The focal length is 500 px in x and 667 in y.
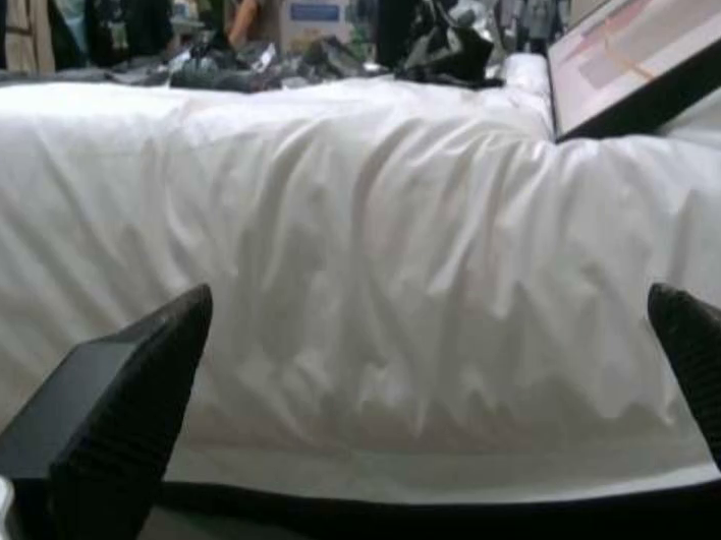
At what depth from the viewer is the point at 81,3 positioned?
226.4cm

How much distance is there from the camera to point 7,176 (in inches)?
20.05

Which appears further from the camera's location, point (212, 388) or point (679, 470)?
point (212, 388)

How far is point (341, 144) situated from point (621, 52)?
465 mm

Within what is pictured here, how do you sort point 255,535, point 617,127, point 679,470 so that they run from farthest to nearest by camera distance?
1. point 255,535
2. point 617,127
3. point 679,470

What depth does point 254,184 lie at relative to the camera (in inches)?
18.38

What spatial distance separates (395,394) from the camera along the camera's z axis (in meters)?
0.451

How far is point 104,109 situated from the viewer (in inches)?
20.39

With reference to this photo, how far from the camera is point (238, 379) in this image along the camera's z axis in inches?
19.20

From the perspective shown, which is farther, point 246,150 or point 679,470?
point 246,150

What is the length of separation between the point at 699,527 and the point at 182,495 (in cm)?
55.2

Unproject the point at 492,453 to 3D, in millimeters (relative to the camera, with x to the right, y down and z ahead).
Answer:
(120, 126, 443)

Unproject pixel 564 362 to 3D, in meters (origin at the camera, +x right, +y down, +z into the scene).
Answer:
(0.169, 0.058, 0.403)

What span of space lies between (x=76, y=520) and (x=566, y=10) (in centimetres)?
443.9

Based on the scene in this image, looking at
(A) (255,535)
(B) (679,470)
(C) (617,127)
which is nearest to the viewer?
(B) (679,470)

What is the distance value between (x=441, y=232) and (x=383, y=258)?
0.177 feet

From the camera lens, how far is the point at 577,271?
1.315 ft

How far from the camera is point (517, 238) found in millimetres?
412

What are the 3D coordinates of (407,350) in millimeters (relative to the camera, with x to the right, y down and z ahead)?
(42, 54, 439)

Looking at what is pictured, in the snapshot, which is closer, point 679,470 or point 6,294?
point 679,470

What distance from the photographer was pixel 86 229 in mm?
496

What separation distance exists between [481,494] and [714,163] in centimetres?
29.8

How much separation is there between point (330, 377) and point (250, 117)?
20.4 cm
